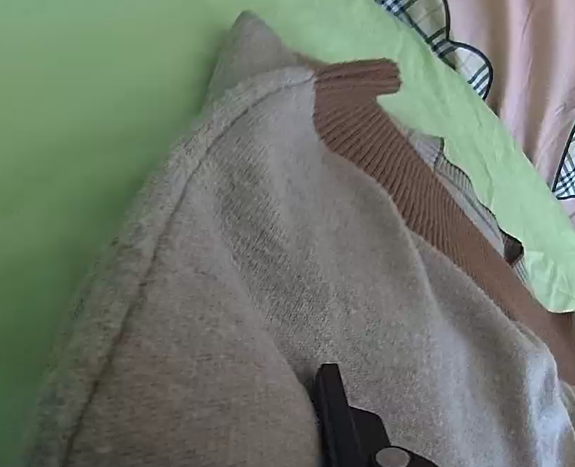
How far away from the viewer does the spot at <239, 430> sit (centimetres)? A rough figure will do. Format: JSON
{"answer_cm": 8}
What distance separates the spot at <126, 238> from the camera (centimetres)? A rough figure will do. Format: JSON
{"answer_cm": 10}
Give me the depth of the spot at <569, 260>. Use centimetres. A rough figure will do. Format: JSON
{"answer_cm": 53}
Is it the spot at <203, 359> or the spot at <187, 171> that's farther from the camera? Format: JSON
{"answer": "spot at <187, 171>"}
Tell me how far into the scene the spot at <149, 165> sits, measured from the camera. Use centimetres. A rough figure will do. Format: JSON
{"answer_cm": 15}
Tell me the distance from the viewpoint to the spot at <123, 193>. Use centimetres. A rough figure will do. Format: JSON
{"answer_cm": 14}
